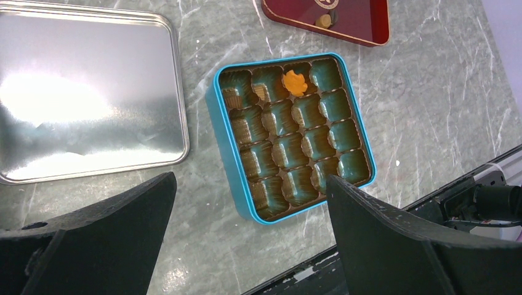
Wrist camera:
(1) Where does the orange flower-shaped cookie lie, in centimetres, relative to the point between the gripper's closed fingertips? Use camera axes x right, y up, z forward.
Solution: (5.1, 10.5, 20.1)
